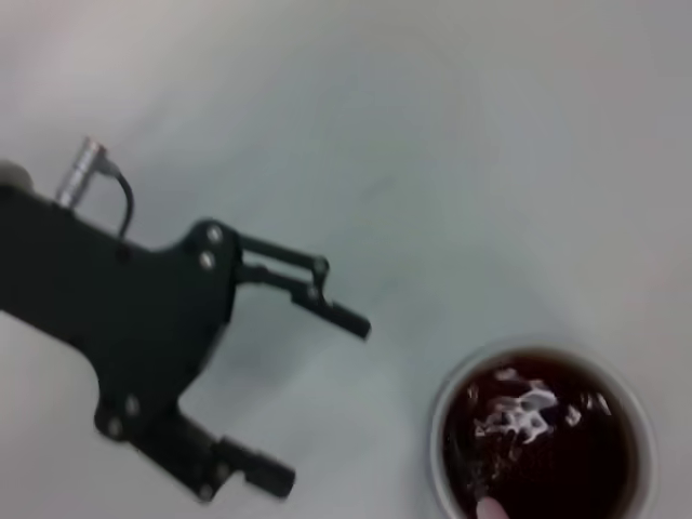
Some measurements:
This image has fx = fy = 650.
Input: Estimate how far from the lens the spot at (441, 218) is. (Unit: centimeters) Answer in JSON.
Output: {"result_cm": 35.4}
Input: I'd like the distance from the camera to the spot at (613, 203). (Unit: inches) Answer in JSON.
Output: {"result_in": 13.3}
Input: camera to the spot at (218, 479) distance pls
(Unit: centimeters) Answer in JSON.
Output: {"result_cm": 24.6}
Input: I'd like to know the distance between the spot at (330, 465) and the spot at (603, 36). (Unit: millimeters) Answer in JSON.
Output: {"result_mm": 274}
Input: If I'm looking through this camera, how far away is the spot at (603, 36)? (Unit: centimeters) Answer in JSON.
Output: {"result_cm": 36.4}
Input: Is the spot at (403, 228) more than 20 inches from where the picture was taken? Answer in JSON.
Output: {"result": false}
